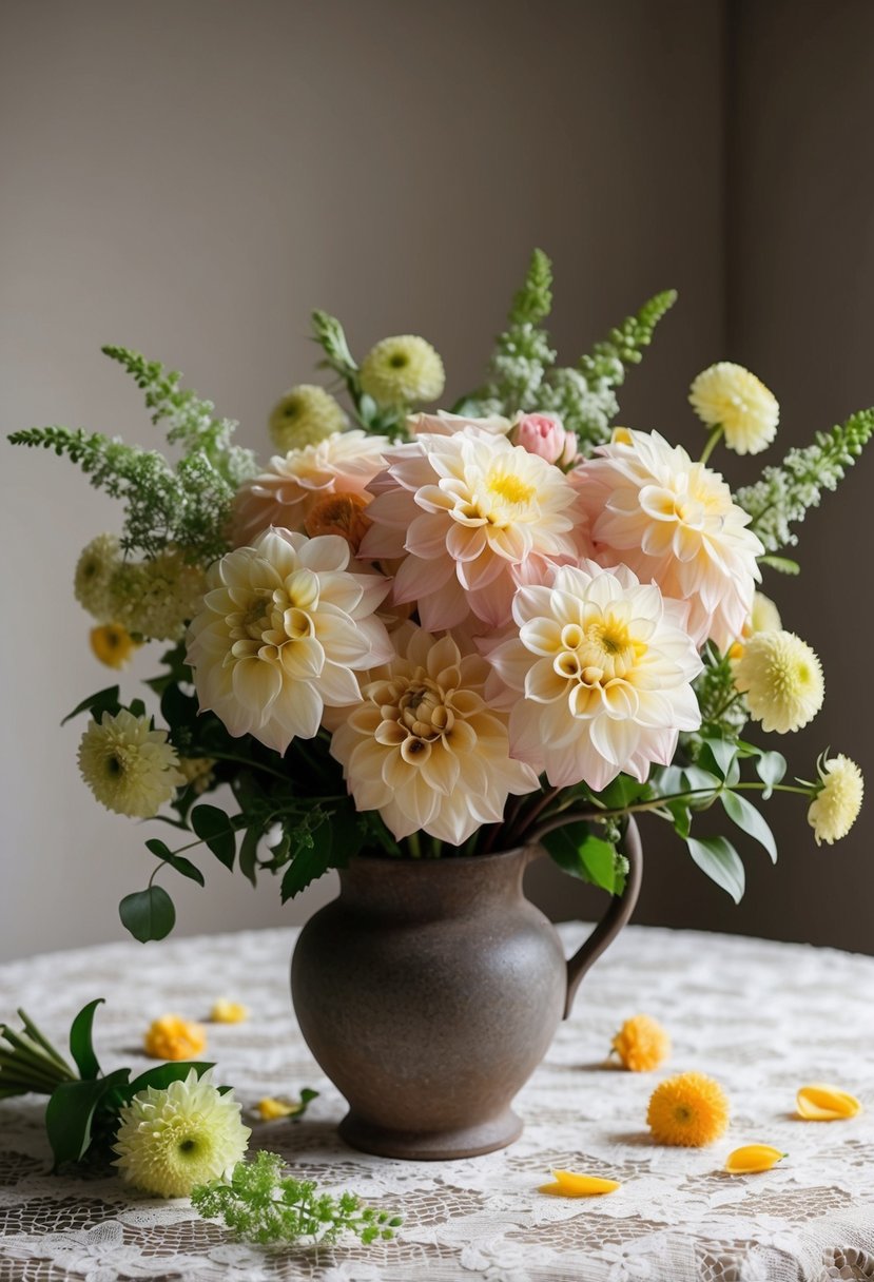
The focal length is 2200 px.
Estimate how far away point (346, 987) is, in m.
1.185
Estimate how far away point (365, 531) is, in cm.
115.5
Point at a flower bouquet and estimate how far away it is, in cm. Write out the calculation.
Location: (452, 617)
Opposite edges: (94, 636), (792, 571)
Size in the image = sqrt((792 - 94)^2 + (636 - 571)^2) = 701 px
Real size: about 36.7 cm
Depth = focal length * real size / size in the image = 2200 * 36.7 / 701 = 115.2 cm
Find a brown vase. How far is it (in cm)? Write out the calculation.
Location: (440, 996)
Opposite edges: (345, 1138), (565, 817)
Size in the image = sqrt((565 - 345)^2 + (1138 - 817)^2) = 389 px
Real size: about 21.0 cm
Depth = focal length * real size / size in the image = 2200 * 21.0 / 389 = 118.8 cm
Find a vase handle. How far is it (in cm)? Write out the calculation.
Location: (614, 906)
Opposite edges: (565, 1018), (629, 820)
Size in the image = sqrt((629 - 565)^2 + (1018 - 820)^2) = 208 px
Real size: about 11.7 cm
Depth = focal length * real size / size in the image = 2200 * 11.7 / 208 = 123.8 cm
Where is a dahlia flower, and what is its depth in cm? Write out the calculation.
Location: (596, 677)
Opposite edges: (586, 562), (606, 784)
Size in the image = sqrt((606 - 586)^2 + (784 - 562)^2) = 223 px
Real size: about 10.9 cm
Depth = focal length * real size / size in the image = 2200 * 10.9 / 223 = 107.5 cm
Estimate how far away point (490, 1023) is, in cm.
118.2
